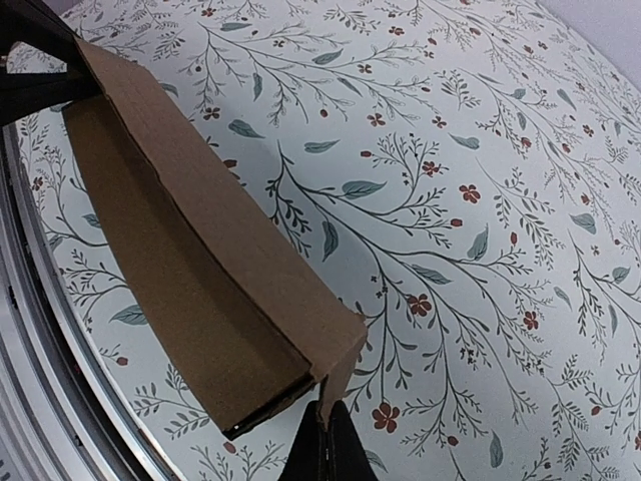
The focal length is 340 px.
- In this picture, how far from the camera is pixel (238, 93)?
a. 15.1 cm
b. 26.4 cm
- b
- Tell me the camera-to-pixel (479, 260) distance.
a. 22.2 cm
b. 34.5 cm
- a
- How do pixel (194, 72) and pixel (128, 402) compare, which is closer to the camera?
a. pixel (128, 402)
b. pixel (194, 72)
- a
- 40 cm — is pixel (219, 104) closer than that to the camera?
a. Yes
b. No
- a
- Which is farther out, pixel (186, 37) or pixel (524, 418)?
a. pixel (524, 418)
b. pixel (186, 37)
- b
